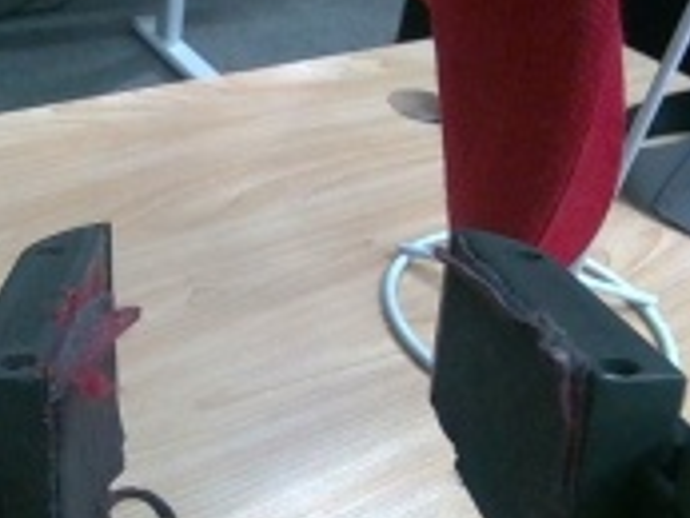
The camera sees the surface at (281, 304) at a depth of 40.1 centimetres.
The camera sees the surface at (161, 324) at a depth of 37.2 centimetres.
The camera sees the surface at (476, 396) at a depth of 10.0 centimetres.
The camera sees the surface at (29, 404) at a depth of 7.2 centimetres.
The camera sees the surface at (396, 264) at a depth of 43.6 centimetres.
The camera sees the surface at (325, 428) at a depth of 34.5 centimetres.
